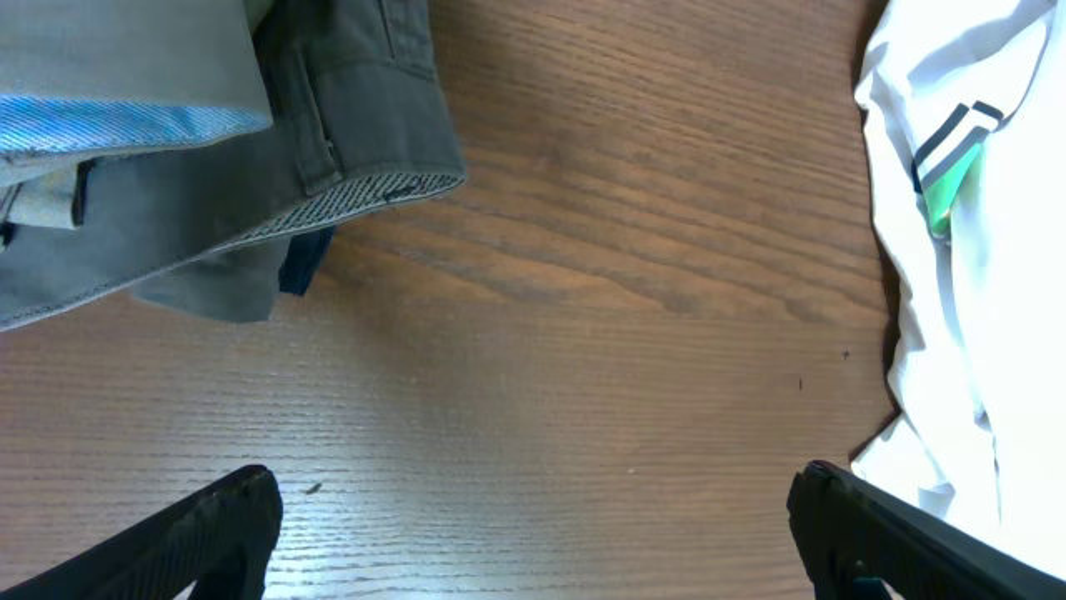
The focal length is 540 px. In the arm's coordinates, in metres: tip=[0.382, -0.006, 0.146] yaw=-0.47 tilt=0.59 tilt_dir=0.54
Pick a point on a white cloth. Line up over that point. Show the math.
White cloth: pixel (968, 457)
Spot straight below the gripper: (415, 385)
Offset right in the picture ≈ 0.336 m
Offset up in the picture ≈ -0.052 m
Picture right, in the arm's axes = (cos(yaw), sin(yaw)) = (cos(-0.47), sin(-0.47)) = (0.892, -0.453)
Picture up, in the arm's axes = (-sin(yaw), cos(yaw)) = (0.453, 0.892)
Move = offset right × picture right + offset up × picture up = 0.336 × (0.892, -0.453) + (-0.052) × (0.453, 0.892) = (0.276, -0.199) m
New position = tip + move = (0.382, -0.006) + (0.276, -0.199) = (0.658, -0.205) m
Length of the move = √(0.276² + (-0.199)²) = 0.340 m
Lined up to begin with (within 0.02 m)? 0.340 ≥ 0.02, so no
